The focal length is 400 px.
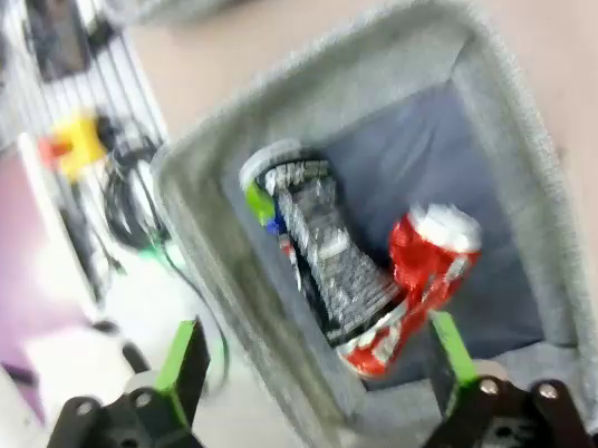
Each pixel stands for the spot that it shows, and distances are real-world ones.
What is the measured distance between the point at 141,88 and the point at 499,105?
0.407 metres

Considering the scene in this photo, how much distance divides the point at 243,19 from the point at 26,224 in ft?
1.644

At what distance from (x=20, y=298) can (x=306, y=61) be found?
0.660m

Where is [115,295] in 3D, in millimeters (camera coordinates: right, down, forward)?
(-255, 100, 519)

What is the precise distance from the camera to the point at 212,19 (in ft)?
0.936

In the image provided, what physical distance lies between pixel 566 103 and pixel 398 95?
0.115 meters

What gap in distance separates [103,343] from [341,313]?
0.317 meters

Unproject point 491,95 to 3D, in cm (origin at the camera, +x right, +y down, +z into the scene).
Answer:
(12.0, -8.0, 22.5)

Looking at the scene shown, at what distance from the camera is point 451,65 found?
0.230 meters

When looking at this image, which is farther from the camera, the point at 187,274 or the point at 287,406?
the point at 187,274

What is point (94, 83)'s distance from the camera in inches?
18.84

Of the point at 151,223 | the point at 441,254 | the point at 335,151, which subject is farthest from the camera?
the point at 151,223

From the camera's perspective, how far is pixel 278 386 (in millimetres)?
287

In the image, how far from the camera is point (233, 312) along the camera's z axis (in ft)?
0.899

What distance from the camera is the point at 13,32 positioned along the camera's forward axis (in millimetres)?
506

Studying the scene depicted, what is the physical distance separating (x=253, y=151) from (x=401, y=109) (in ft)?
0.364

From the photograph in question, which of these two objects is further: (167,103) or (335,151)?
(167,103)

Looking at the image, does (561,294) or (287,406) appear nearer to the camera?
(561,294)

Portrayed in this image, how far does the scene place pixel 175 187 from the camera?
0.253 m

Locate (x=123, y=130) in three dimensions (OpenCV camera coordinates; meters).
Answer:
(-0.228, -0.120, 0.483)

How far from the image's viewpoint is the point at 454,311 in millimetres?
289

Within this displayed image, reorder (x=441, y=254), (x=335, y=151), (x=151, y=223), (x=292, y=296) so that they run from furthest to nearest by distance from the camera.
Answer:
(x=151, y=223) → (x=292, y=296) → (x=335, y=151) → (x=441, y=254)

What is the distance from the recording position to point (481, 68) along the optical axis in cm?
22.1
